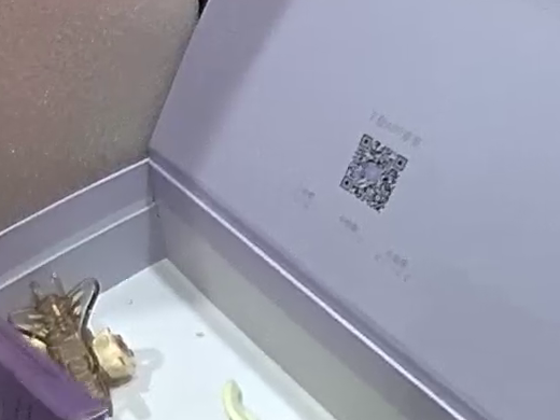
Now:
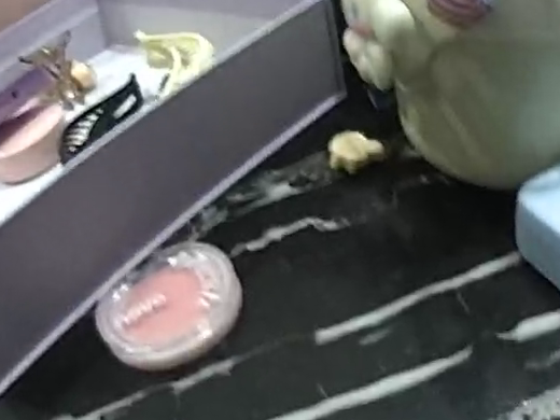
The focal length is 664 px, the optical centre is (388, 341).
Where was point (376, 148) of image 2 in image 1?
out of view
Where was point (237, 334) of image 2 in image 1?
out of view
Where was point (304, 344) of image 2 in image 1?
out of view
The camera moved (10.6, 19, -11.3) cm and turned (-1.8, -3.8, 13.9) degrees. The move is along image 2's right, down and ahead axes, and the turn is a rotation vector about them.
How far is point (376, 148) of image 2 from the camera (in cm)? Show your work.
In image 1: out of view, so can't triangulate
Depth by eye ≈ 27.7 cm
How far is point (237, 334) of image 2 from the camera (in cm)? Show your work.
In image 1: out of view, so can't triangulate
Depth by eye ≈ 23.2 cm
